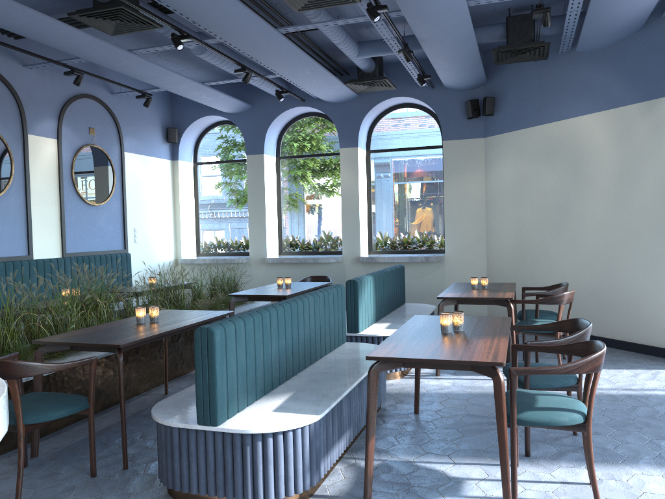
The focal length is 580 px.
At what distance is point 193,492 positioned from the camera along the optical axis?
2.95 meters

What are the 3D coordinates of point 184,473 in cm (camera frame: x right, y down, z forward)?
(-76, 115, 297)

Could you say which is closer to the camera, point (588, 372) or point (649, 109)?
point (588, 372)

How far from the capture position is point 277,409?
3128 mm

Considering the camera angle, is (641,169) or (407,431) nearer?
(407,431)

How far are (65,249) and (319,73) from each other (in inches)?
159

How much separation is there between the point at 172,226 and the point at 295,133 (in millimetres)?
2642

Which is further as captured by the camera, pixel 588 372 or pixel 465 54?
pixel 465 54

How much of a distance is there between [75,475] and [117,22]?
4112mm

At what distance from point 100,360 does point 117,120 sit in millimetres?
4993

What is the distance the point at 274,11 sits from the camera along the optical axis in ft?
20.4

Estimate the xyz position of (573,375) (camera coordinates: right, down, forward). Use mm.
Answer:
(1514, 795, 3625)

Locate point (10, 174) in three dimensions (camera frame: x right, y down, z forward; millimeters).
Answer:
(-3779, -881, 6763)

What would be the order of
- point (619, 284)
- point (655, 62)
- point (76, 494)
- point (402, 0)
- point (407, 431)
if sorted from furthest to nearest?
point (619, 284) > point (655, 62) > point (402, 0) > point (407, 431) > point (76, 494)

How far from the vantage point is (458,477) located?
325cm

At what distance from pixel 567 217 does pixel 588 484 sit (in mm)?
4482

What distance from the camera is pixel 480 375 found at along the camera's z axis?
5450mm

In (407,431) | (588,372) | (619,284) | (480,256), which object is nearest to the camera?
(588,372)

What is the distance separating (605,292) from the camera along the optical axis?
21.6ft

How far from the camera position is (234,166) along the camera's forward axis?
1011 cm

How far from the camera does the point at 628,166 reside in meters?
6.27

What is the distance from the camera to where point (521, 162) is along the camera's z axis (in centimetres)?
766

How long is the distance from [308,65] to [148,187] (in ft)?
12.2
